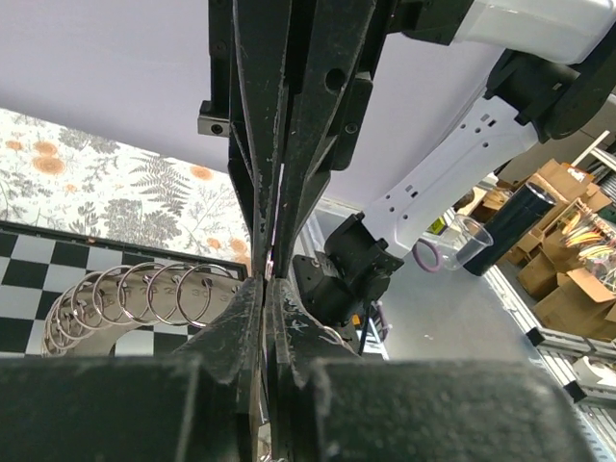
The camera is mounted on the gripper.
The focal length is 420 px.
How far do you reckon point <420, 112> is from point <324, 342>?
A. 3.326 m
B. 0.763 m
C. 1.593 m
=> B. 0.763 m
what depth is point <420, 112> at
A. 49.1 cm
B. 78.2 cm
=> B. 78.2 cm
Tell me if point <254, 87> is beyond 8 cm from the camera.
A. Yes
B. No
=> A. Yes
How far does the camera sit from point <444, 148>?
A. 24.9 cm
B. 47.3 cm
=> B. 47.3 cm
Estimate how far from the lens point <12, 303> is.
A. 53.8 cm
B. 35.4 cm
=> B. 35.4 cm
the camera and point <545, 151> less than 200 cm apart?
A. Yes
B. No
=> B. No
